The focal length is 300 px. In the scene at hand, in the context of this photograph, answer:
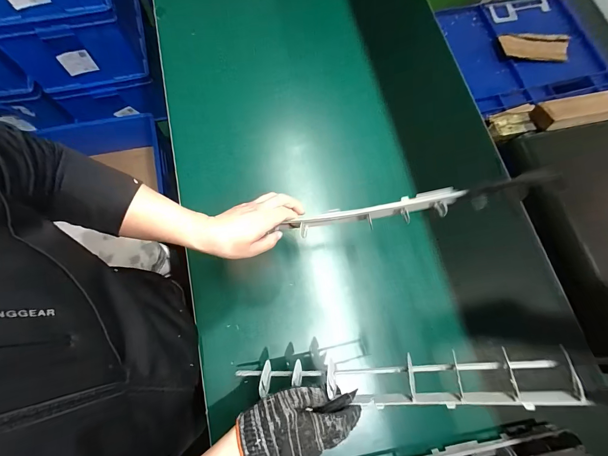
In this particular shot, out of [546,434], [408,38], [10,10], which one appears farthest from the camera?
[10,10]

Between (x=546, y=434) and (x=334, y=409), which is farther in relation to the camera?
(x=546, y=434)

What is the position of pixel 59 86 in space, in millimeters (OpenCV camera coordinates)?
(-975, -563, 1204)

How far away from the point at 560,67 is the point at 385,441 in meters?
0.909

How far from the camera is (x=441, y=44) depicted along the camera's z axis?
66.6cm

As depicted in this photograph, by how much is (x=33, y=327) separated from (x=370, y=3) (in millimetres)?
865

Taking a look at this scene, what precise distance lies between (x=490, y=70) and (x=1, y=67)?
159.4cm

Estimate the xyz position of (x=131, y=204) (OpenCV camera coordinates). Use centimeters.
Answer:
(-20.5, -2.8, 35.9)

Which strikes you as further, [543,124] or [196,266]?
[543,124]

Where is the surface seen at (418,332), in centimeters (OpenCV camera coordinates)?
(17.9, 16.3, 47.2)

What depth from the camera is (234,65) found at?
840mm

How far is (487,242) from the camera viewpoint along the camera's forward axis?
52.8 cm

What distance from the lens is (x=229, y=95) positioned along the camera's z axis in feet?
2.904

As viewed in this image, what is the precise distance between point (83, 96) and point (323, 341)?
145.0 centimetres

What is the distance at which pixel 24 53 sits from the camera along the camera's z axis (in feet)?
3.492

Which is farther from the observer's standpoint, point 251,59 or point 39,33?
point 39,33

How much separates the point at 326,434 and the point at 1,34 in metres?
1.487

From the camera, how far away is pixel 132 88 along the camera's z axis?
51.21 inches

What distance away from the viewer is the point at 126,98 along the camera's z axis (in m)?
1.334

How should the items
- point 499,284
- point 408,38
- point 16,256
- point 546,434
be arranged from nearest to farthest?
1. point 16,256
2. point 546,434
3. point 499,284
4. point 408,38

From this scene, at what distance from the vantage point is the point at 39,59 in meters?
1.093

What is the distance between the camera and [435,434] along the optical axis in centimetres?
44.6

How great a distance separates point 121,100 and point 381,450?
1558 millimetres
